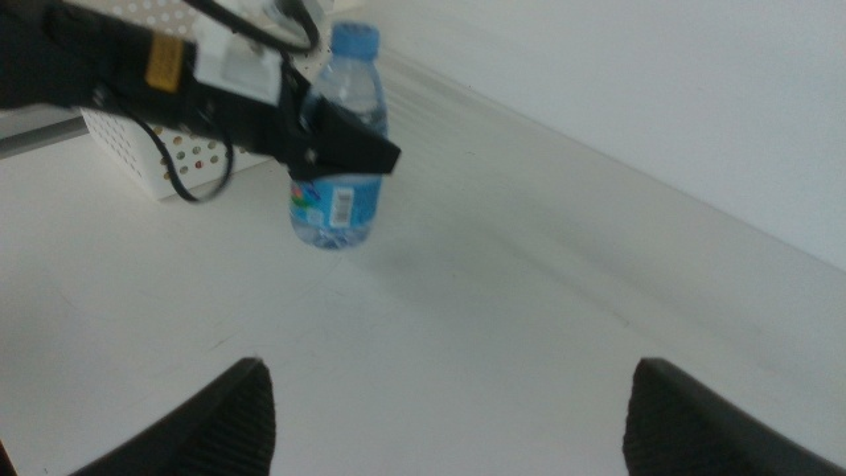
Within 0.04 m, is the end effector aimed at the bottle? Write 1 for yes and 0 for no.
Answer:
0
What's the left-right and up-down distance between where the gripper is pointing and the ribbed blue cap (meters)? Roughly is fine. Reply in plain English.
Answer:
Adjust 0.05 m to the left and 0.06 m up.
fingertips to the bottle, forward component along the gripper's pointing direction only (meters)? Roughly is fine. Reply in plain English.
Answer:
That'd be 0.28 m.
How far away along the pointing direction is the ribbed blue cap from the gripper fingertips (meters)? Roughly is fine. Reply in plain English.
Answer:
Close to 0.28 m.
